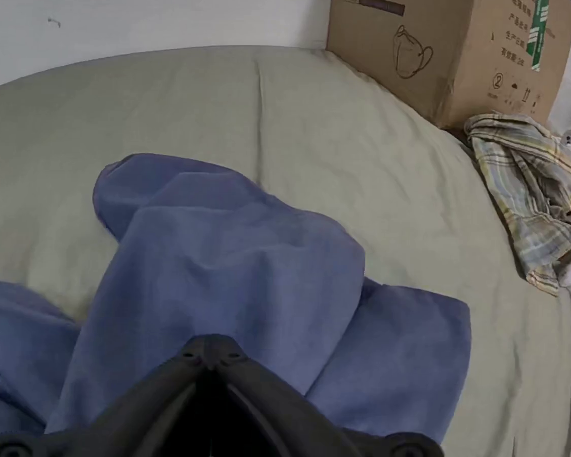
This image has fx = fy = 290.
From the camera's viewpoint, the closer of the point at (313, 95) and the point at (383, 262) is the point at (383, 262).
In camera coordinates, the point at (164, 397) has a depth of 6.6 cm.
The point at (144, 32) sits 69.3 cm from the camera.
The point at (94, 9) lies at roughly 57.0 cm from the camera.
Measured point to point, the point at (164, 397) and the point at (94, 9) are 102.8 cm apart.
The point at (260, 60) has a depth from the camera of 68.2 cm.
